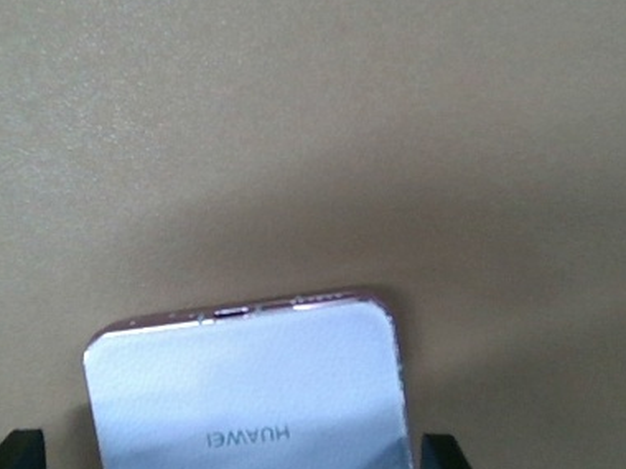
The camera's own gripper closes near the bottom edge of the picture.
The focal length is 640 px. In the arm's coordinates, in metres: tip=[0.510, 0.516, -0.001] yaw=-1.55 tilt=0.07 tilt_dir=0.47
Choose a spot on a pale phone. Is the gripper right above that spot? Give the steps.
Pale phone: at (252, 456)
Where the gripper would land: (239, 449)
Gap right in the picture ≈ 0.004 m
Gap up in the picture ≈ 0.004 m
Picture right, in the arm's axes = (cos(yaw), sin(yaw)) = (cos(-1.55), sin(-1.55)) = (0.021, -1.000)
Picture up, in the arm's axes = (-sin(yaw), cos(yaw)) = (1.000, 0.021)
Move = gap right × picture right + gap up × picture up = 0.004 × (0.021, -1.000) + 0.004 × (1.000, 0.021) = (0.004, -0.004) m
Target = tip + move = (0.510, 0.516) + (0.004, -0.004) = (0.514, 0.512) m
Distance to move = √(0.004² + (-0.004)²) = 0.006 m
Lined up (within 0.02 m)? 0.006 < 0.02, so yes
